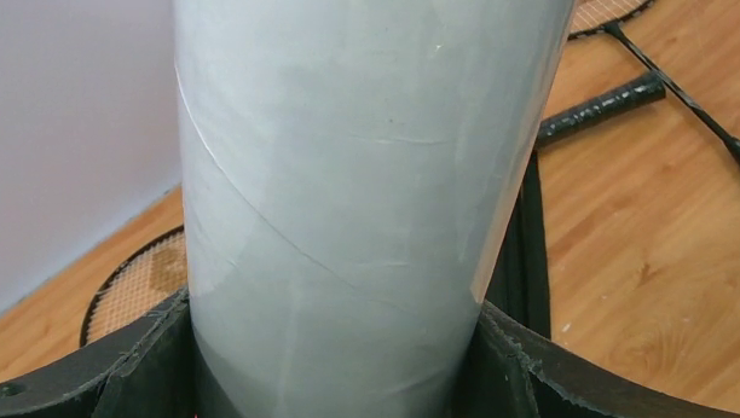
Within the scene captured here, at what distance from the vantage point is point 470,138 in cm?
7.4

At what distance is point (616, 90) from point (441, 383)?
47.3 cm

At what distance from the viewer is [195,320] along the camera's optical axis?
10.4cm

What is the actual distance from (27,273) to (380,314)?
0.761 meters

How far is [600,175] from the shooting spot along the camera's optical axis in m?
0.486

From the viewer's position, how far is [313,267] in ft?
0.264

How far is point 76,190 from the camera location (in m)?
0.665

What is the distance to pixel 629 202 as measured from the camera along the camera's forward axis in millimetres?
458

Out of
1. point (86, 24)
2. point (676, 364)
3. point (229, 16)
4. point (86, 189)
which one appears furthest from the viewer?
point (86, 189)

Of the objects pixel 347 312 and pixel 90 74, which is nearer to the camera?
pixel 347 312

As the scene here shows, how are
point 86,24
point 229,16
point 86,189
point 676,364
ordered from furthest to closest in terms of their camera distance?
point 86,189 → point 86,24 → point 676,364 → point 229,16

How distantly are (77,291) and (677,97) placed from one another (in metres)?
0.703

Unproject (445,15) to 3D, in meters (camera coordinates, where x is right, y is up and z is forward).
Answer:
(0.009, 0.023, 0.065)

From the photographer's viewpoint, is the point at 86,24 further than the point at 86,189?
No

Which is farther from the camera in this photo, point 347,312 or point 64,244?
point 64,244

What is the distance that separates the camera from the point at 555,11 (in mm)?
72

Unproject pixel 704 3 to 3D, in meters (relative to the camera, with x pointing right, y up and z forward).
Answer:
(0.356, 0.220, 0.588)

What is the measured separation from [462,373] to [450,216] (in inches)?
2.04

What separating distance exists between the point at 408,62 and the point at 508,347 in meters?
0.058

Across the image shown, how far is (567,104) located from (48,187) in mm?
629

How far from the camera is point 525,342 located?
0.100 metres

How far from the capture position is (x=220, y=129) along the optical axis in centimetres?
7.7

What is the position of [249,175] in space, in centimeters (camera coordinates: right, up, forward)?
(-1.8, 0.5, 7.7)
